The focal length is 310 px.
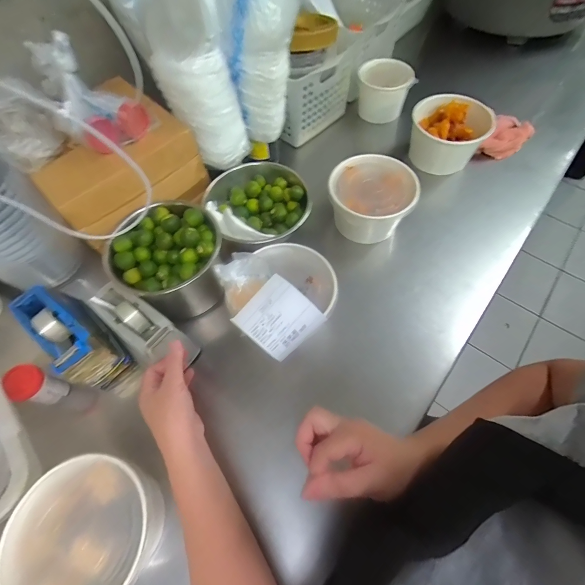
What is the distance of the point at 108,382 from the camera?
1.422ft

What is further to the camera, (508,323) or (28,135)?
(508,323)

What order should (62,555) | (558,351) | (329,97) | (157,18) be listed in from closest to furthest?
1. (62,555)
2. (157,18)
3. (329,97)
4. (558,351)

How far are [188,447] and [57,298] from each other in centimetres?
27.8

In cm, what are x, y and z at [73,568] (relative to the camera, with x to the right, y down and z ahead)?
(-20.2, 25.4, 29.0)

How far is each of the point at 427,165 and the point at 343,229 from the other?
0.230 meters

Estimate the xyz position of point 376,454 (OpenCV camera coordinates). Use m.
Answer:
(0.070, 0.133, 0.259)

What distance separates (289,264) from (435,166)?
1.258ft

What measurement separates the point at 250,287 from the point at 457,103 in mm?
517

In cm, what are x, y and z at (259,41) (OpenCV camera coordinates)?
(-4.4, -33.4, 41.8)

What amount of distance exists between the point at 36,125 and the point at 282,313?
16.05 inches

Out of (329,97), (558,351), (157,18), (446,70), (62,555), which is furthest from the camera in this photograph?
(558,351)

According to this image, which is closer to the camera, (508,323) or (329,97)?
(329,97)

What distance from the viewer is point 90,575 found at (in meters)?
0.288

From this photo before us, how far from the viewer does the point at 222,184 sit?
1.850ft

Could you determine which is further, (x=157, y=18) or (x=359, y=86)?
(x=359, y=86)

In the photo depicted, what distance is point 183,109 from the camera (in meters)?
0.445

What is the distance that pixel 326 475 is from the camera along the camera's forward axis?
0.832 ft

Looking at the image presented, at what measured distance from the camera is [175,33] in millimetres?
382

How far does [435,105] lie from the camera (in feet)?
1.969

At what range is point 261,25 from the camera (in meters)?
0.403

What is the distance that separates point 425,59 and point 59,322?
1260mm

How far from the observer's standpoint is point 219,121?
0.461 metres
